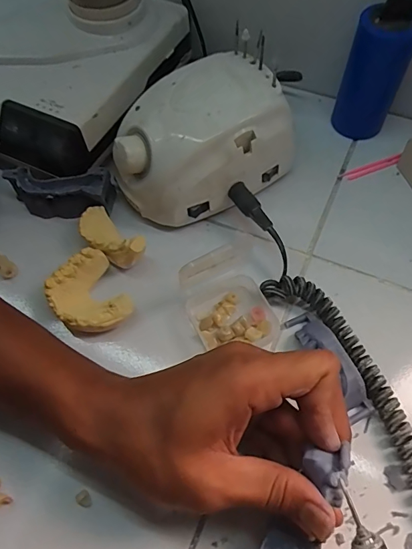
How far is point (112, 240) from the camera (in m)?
0.317
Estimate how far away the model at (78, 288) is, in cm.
31.0
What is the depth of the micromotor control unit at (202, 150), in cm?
34.2
